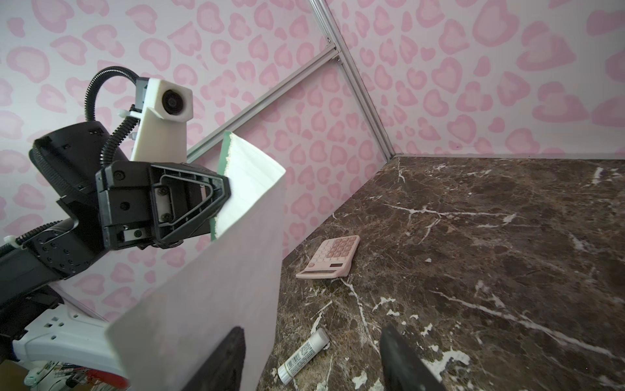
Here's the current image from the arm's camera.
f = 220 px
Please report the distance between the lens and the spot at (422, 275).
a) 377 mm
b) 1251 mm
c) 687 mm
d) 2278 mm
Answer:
a
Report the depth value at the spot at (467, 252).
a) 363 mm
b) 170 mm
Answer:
a
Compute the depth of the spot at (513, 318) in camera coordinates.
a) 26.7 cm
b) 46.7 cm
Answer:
a
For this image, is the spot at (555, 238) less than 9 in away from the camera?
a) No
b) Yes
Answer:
a
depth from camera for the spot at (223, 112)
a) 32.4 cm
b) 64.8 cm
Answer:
b
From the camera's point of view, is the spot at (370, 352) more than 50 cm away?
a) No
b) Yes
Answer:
a
